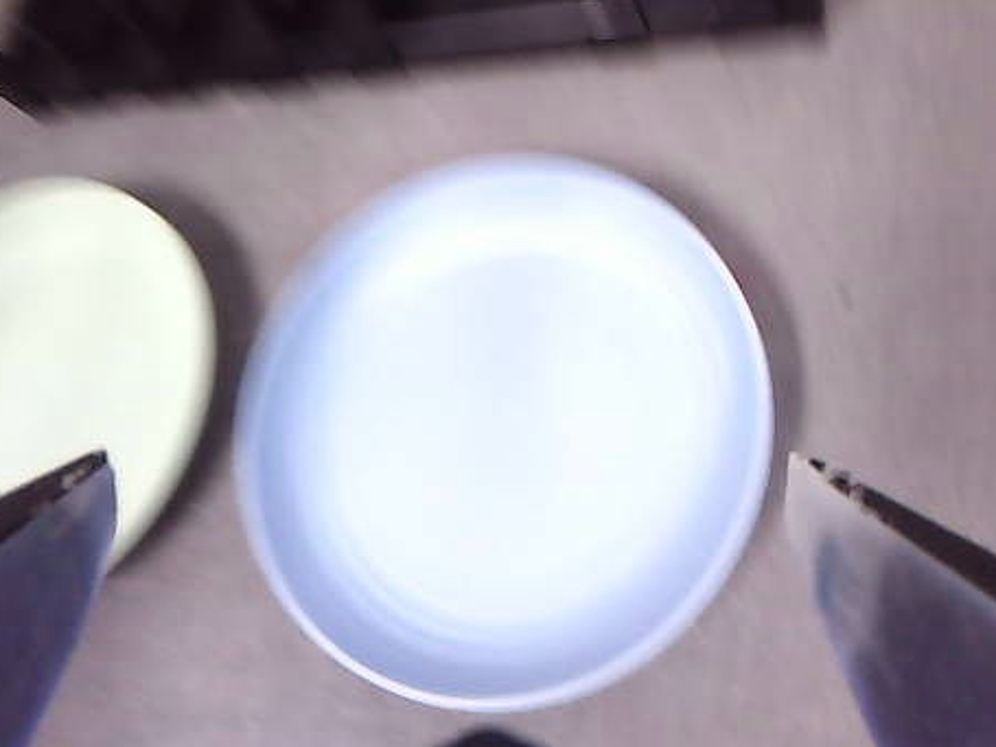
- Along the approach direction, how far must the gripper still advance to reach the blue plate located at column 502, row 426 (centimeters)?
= 21.9
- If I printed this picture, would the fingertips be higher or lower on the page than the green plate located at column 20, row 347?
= lower
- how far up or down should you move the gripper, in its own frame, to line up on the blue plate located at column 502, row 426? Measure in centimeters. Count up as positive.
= -11.4
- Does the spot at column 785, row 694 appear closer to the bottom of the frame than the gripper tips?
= yes
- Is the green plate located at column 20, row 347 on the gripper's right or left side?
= left
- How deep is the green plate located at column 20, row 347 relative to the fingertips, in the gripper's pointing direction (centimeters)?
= 31.9
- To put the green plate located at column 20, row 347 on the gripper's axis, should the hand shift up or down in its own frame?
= down
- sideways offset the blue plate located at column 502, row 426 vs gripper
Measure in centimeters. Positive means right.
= 1.1
